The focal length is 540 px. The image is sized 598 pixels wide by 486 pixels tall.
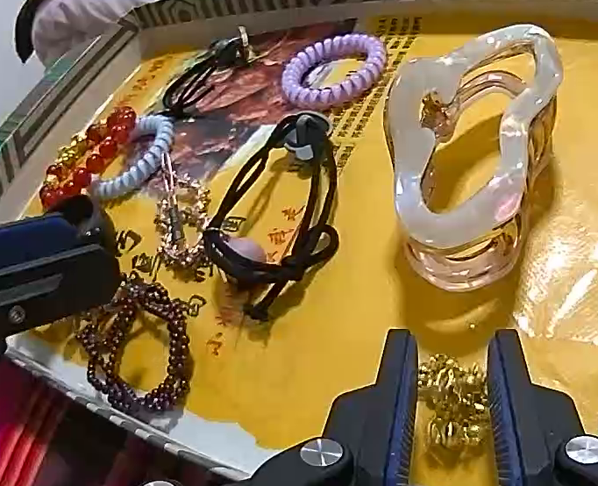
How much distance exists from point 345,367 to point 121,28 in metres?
0.29

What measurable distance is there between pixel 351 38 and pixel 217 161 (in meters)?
0.09

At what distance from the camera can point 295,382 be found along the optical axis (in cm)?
15.9

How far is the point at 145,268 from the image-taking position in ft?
0.70

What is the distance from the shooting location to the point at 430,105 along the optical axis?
0.16 metres

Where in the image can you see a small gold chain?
[449,398]

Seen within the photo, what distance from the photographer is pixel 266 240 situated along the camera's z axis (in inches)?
7.75

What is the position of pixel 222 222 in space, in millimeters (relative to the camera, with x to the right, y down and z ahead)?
(-29, -7, 201)

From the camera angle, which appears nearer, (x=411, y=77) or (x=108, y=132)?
(x=411, y=77)

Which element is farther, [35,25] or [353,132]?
[35,25]

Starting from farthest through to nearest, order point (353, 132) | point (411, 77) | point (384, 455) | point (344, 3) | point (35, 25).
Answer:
1. point (35, 25)
2. point (344, 3)
3. point (353, 132)
4. point (411, 77)
5. point (384, 455)

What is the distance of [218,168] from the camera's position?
0.23 metres

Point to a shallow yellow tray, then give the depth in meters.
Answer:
(594, 114), 0.176 meters

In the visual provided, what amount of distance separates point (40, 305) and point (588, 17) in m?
0.25

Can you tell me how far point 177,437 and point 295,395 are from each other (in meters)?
0.04

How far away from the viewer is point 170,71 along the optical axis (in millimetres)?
323

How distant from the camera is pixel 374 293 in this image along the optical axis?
16.6cm

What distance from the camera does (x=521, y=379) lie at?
0.09 m

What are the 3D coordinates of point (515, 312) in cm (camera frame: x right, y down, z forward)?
(6.0, 2.0, 14.3)
